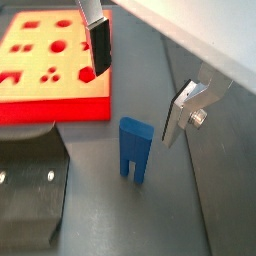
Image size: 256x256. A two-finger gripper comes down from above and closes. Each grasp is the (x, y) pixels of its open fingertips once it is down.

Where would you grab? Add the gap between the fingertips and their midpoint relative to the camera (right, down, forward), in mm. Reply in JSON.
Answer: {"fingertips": [[104, 133], [166, 161]], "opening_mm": 83, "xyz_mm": [12, 18, 199]}

